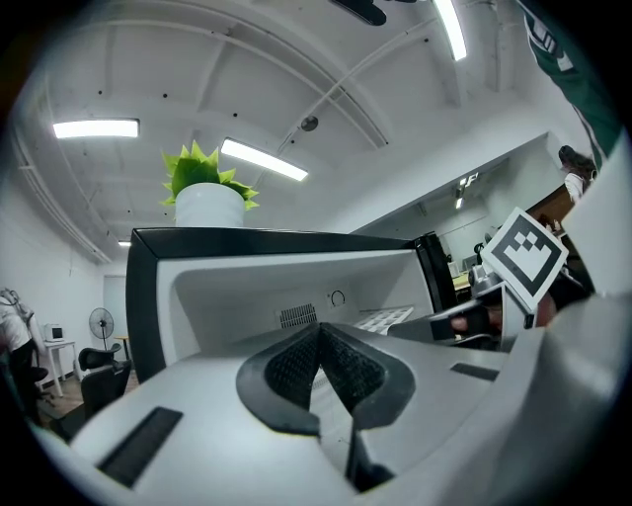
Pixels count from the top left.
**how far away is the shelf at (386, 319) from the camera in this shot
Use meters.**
0.26 meters

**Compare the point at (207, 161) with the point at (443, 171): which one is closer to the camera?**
the point at (207, 161)

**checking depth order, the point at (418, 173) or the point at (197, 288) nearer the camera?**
the point at (197, 288)

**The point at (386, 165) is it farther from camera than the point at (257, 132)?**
yes

